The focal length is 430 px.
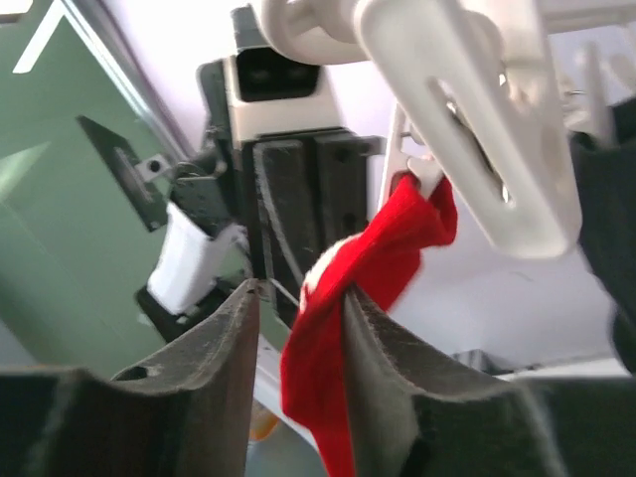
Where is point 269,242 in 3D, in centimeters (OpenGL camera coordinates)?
(-2.6, -0.2, -22.9)

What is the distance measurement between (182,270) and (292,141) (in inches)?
10.79

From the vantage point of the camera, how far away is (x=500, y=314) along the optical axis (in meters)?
0.693

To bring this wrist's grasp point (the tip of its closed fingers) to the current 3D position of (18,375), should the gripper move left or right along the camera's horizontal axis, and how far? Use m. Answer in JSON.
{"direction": "left", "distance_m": 0.017}

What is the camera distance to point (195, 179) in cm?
32.7

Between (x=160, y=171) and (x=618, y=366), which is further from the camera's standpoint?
(x=160, y=171)

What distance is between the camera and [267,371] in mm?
503

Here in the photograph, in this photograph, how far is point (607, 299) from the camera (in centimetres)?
60.7

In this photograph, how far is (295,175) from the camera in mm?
209

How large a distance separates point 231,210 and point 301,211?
13.3 centimetres

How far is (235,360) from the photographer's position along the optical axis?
0.318 feet

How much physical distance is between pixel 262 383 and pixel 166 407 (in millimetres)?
475

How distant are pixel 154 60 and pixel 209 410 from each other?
79.3cm

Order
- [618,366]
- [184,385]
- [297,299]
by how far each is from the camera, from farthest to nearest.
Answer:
[618,366] > [297,299] > [184,385]

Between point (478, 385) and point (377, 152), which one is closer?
point (478, 385)

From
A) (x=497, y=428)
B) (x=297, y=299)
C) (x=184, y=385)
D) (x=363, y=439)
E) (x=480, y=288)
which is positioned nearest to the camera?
(x=497, y=428)

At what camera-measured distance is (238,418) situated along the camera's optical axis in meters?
0.103

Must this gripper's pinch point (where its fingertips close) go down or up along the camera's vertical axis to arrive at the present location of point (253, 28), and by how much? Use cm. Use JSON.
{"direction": "up", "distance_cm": 11.0}

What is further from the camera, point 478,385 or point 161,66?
point 161,66

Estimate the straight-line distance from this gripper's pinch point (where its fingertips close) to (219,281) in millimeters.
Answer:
384

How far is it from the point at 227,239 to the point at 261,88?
0.688 feet

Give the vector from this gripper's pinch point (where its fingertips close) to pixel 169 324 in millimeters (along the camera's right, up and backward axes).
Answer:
(-168, -84, -346)

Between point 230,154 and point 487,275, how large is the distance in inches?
19.59

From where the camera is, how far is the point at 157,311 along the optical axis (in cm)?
49.5

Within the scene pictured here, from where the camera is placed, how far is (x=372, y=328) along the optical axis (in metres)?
0.101

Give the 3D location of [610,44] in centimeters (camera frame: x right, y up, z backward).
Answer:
(32.1, 21.4, -47.6)

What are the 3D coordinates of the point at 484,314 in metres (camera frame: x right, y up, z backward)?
(0.271, -0.124, -0.706)
